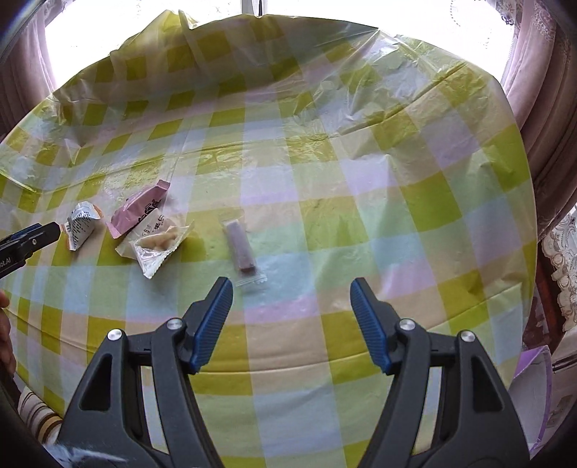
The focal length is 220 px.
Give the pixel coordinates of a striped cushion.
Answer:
[36, 410]

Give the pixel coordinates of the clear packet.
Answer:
[159,238]

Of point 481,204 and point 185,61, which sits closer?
point 481,204

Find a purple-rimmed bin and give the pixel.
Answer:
(534,382)

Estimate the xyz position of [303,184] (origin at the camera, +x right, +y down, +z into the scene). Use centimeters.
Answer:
(1.3, -4.1, 22.9)

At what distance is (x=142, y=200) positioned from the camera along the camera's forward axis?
192mm

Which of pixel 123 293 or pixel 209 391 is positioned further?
pixel 123 293

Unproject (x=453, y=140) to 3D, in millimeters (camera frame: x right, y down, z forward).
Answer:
(176, -92, 183)

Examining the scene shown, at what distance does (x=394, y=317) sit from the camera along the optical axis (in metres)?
0.080

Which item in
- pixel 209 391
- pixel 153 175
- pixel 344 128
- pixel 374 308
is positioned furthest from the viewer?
pixel 344 128

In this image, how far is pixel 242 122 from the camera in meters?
0.304

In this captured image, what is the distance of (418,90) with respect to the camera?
21.1cm

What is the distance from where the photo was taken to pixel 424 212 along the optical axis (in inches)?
7.94

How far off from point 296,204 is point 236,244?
0.073m

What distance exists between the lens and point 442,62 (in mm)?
178

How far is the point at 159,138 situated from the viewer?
0.291 m

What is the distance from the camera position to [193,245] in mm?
186

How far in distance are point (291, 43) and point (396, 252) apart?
408mm

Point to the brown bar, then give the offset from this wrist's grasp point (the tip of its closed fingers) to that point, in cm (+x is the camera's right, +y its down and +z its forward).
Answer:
(242,248), offset (-4.0, -1.7, 4.4)

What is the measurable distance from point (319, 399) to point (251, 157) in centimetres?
25.4

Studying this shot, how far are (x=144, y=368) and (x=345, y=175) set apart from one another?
270mm
